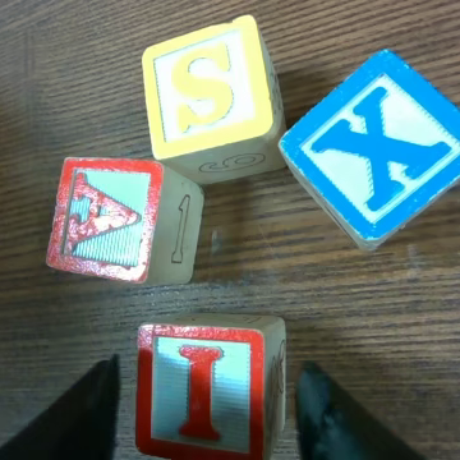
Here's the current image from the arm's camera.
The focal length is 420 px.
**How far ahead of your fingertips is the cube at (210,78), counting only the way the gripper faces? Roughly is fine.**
The cube at (210,78): 0.03 meters.

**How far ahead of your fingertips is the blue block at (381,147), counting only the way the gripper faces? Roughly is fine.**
The blue block at (381,147): 0.01 meters.

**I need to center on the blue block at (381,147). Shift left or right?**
Right, no doubt.

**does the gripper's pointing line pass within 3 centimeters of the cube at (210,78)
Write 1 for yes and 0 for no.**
0

